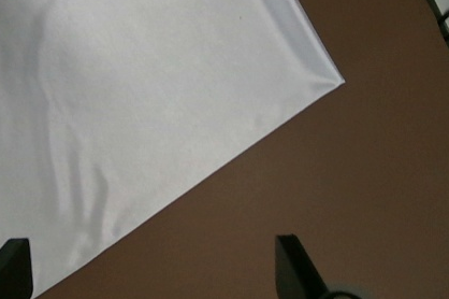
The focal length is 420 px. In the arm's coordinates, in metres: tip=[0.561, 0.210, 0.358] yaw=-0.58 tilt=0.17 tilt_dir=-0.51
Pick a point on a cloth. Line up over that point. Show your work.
Cloth: pixel (128, 40)
Where the gripper would land: (120, 110)
Error right in the picture ~ 0.013 m
Error up in the picture ~ 0.086 m
Picture right, in the arm's axes = (cos(yaw), sin(yaw)) = (cos(-0.58), sin(-0.58)) = (0.836, -0.548)
Picture up, in the arm's axes = (-sin(yaw), cos(yaw)) = (0.548, 0.836)
Move = error right * picture right + error up * picture up = 0.013 * (0.836, -0.548) + 0.086 * (0.548, 0.836) = (0.058, 0.065) m
New position = tip + move = (0.561, 0.210) + (0.058, 0.065) = (0.619, 0.275) m
Distance to move = sqrt(0.058**2 + 0.065**2) = 0.087 m
Already lined up (within 0.02 m)? 0.087 >= 0.02, so no
